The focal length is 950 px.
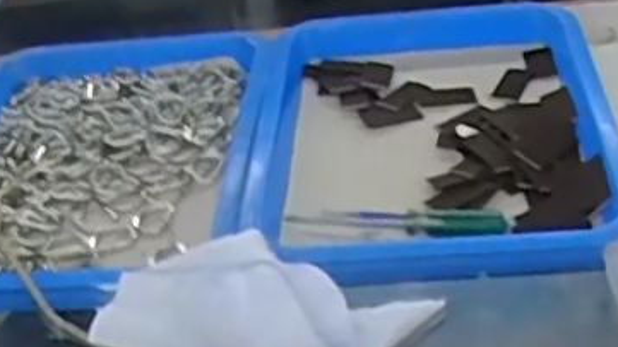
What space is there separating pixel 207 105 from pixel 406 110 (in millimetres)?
141

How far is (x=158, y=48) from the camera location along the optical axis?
0.732 m

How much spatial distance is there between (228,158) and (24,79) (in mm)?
209

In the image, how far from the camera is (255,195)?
570 millimetres

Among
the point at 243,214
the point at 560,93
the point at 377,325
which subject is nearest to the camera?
the point at 377,325

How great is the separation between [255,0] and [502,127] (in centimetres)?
202.9

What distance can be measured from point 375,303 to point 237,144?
0.628 ft

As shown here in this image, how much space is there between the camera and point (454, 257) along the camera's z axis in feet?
1.652

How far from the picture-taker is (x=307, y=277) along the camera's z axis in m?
0.470

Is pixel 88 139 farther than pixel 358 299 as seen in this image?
Yes

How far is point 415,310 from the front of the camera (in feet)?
1.568

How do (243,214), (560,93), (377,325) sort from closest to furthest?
(377,325) < (243,214) < (560,93)

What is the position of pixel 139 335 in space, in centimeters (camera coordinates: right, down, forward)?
(-8.2, 7.9, 46.9)

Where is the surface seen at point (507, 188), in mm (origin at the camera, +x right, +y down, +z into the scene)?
(119, 9, 570)

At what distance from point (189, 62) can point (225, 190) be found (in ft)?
0.566

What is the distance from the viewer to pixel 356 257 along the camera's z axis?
51.0 centimetres

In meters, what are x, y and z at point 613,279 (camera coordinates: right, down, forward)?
(0.157, 0.055, 0.489)

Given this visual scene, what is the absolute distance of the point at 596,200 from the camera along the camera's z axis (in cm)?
53.0

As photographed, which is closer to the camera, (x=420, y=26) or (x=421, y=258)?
(x=421, y=258)

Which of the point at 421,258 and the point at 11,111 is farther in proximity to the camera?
the point at 11,111

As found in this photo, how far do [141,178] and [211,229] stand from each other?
8.8 cm

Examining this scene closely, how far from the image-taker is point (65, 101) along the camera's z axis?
2.295 ft

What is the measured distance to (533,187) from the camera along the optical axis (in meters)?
0.567
